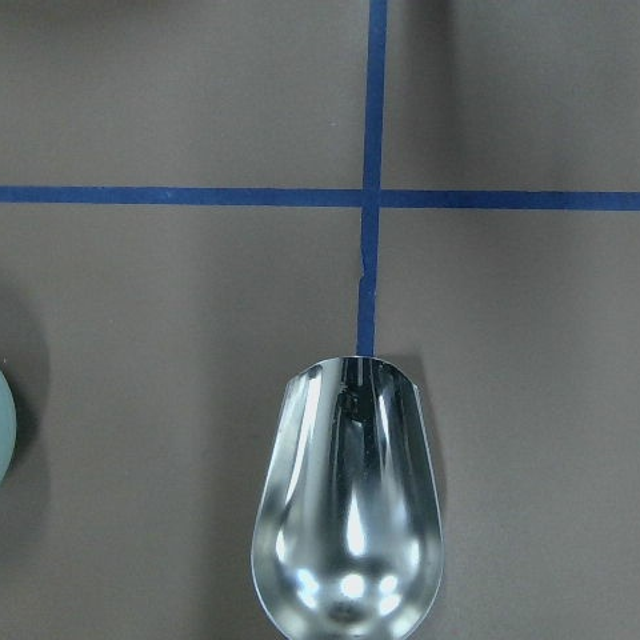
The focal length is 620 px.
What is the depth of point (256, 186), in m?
0.359
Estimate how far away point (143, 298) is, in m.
0.367
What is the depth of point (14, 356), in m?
0.376
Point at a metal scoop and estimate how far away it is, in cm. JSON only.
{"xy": [347, 547], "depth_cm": 31.9}
